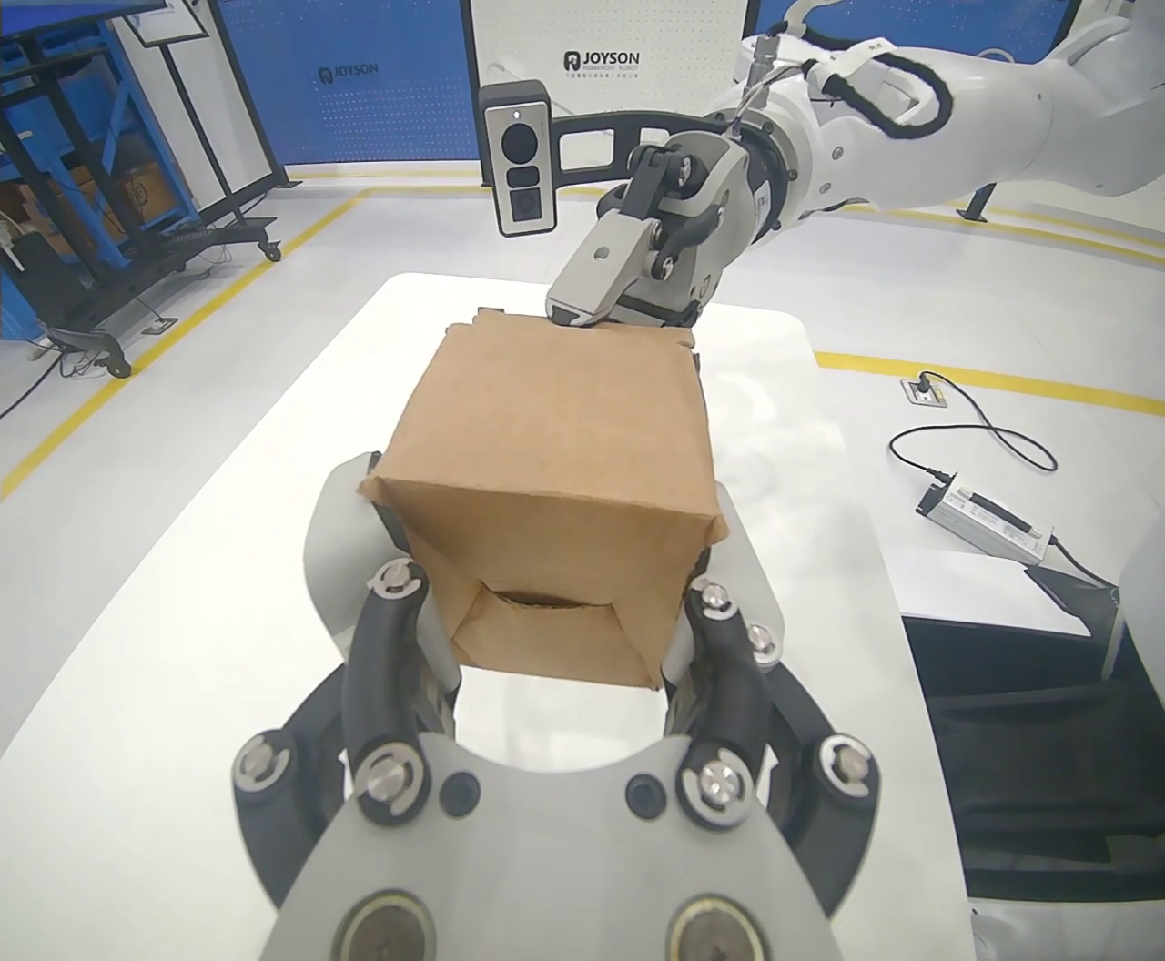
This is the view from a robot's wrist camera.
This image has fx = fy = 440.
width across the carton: 0.08 m
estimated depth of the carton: 0.11 m
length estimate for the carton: 0.11 m
